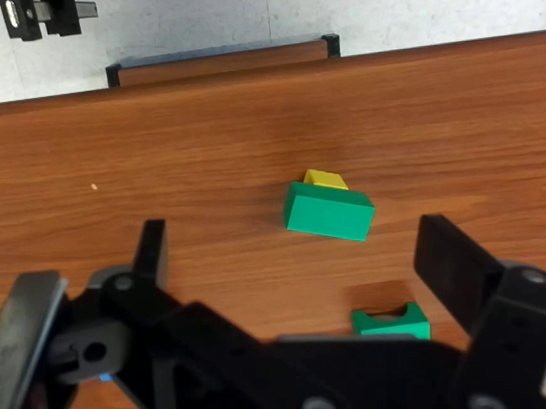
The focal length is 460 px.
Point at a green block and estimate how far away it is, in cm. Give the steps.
Position in the image: (325, 211)
Edge pixels: (285, 204), (371, 218)
Apparent size = √((371 − 285)² + (218 − 204)²) = 87 px
Physical size ≈ 6.4 cm
Distance from the camera = focal length × physical size ÷ apparent size = 460 × 6.4 ÷ 87 = 33.8 cm
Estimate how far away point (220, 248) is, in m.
0.421
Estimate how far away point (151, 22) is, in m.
1.115
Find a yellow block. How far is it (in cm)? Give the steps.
Position in the image: (320, 178)
Edge pixels: (304, 175), (343, 182)
Apparent size = √((343 − 304)² + (182 − 175)²) = 40 px
Physical size ≈ 3.2 cm
Distance from the camera = focal length × physical size ÷ apparent size = 460 × 3.2 ÷ 40 = 36.8 cm
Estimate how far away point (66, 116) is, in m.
0.383
